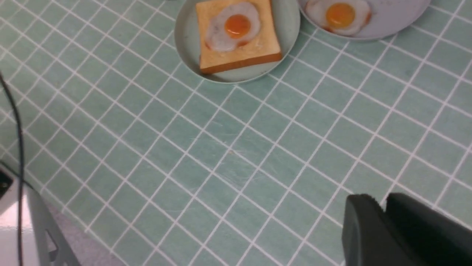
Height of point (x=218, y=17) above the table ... 0.026 m.
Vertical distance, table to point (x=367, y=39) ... 0.017 m.
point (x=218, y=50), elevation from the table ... 0.024 m.
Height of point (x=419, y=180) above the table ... 0.000 m.
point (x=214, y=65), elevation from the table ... 0.022 m.
